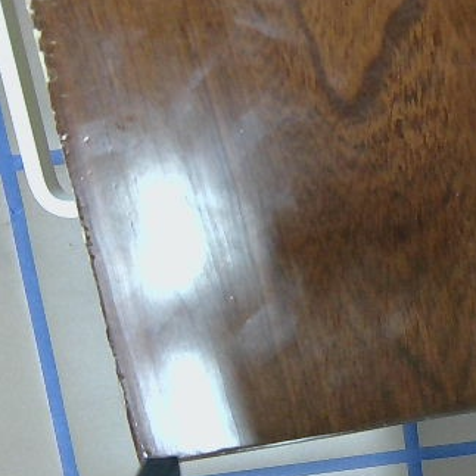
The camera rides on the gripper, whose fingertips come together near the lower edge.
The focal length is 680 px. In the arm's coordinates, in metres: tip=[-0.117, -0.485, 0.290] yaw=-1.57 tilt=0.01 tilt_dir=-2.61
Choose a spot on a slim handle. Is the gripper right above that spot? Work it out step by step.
Slim handle: at (22, 87)
Spot straight below the gripper: (367, 350)
Offset right in the picture ~ -0.139 m
Offset up in the picture ~ 0.101 m
Picture right, in the arm's axes = (cos(yaw), sin(yaw)) = (cos(-1.57), sin(-1.57)) = (0.001, -1.000)
Picture up, in the arm's axes = (-sin(yaw), cos(yaw)) = (1.000, 0.001)
Move = offset right * picture right + offset up * picture up = -0.139 * (0.001, -1.000) + 0.101 * (1.000, 0.001) = (0.101, 0.139) m
Goal = tip + move = (-0.117, -0.485) + (0.101, 0.139) = (-0.016, -0.346) m
Length of the move = sqrt(0.101**2 + 0.139**2) = 0.172 m
Lined up (within 0.02 m)? 0.172 >= 0.02, so no
